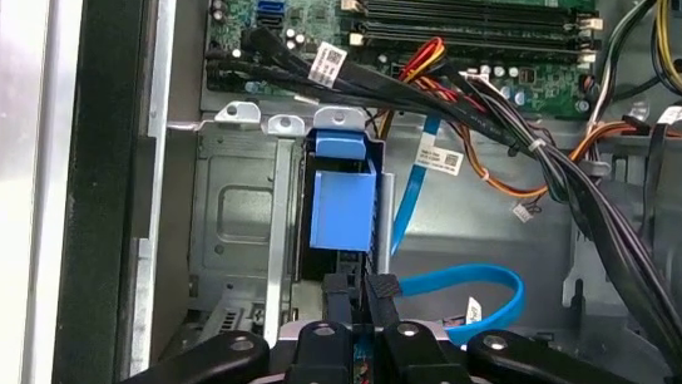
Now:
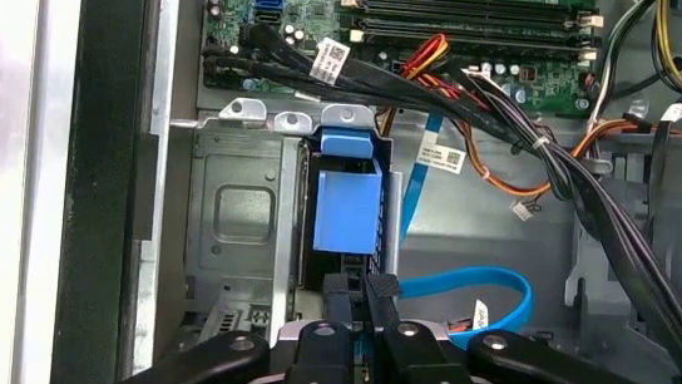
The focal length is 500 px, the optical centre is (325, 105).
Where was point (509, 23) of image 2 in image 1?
[508, 26]
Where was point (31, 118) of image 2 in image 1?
[41, 120]
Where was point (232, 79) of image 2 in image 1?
[234, 82]
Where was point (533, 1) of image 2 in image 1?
[532, 4]
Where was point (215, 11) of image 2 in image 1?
[218, 16]
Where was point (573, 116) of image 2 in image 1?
[573, 118]
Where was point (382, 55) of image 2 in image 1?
[382, 58]
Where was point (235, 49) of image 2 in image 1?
[237, 53]
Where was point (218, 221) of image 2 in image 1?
[222, 221]
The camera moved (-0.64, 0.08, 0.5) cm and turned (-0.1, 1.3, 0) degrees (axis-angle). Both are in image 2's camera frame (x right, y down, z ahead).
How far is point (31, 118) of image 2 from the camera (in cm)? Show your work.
In image 1: (41, 120)
Lens distortion: small
With the camera's turn undone = (41, 120) rotated by (0.1, -1.3, 0) degrees = (26, 119)
Parallax in x = 26 − 31 = -5 px, too small to triangulate
Depth by eye ≈ 31.5 cm
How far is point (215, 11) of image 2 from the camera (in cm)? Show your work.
In image 1: (218, 16)
Lens distortion: small
With the camera's turn undone = (218, 16) rotated by (0.1, -1.3, 0) degrees = (206, 15)
Parallax in x = 206 − 215 = -9 px, too small to triangulate
Depth by eye ≈ 29.4 cm
